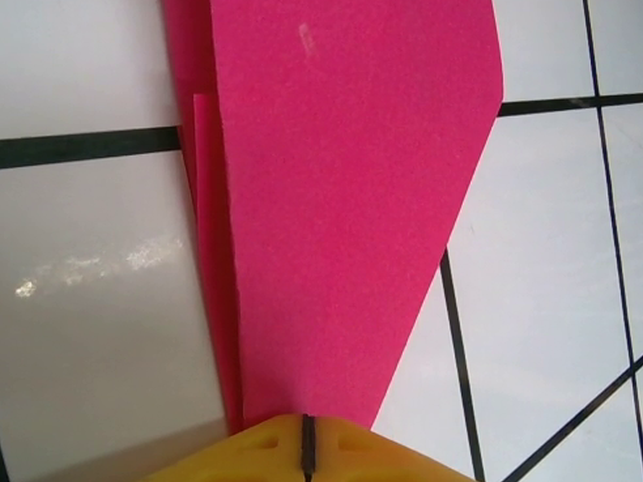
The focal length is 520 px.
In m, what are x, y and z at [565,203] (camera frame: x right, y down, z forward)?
(0.078, -0.012, 0.169)

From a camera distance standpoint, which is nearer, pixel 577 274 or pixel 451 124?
pixel 451 124

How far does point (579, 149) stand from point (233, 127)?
0.442ft

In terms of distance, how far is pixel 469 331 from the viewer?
13.3cm

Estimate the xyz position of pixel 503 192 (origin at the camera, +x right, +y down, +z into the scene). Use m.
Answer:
(0.051, -0.013, 0.146)

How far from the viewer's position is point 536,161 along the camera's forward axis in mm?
158

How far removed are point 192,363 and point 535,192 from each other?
11.7cm

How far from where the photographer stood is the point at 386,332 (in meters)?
0.111

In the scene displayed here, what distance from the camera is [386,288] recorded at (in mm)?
112

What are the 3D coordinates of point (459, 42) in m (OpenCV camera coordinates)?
(0.035, -0.050, 0.132)

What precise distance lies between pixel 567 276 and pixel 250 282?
120 mm

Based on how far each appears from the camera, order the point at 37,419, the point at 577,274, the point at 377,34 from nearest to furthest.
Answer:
the point at 37,419
the point at 377,34
the point at 577,274

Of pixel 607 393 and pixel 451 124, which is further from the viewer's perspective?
pixel 607 393

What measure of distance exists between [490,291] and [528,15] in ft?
0.282

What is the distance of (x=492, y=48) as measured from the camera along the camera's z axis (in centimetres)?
14.1

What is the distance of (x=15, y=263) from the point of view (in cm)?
6.8

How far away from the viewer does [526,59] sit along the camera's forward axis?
15.7 cm

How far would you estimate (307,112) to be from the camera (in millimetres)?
100

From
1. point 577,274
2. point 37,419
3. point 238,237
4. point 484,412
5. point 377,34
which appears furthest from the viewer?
point 577,274

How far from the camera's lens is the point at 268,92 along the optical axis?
94mm

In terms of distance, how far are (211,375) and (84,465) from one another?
0.076ft

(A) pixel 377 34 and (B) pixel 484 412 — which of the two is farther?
(B) pixel 484 412

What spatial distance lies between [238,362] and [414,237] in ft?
0.167
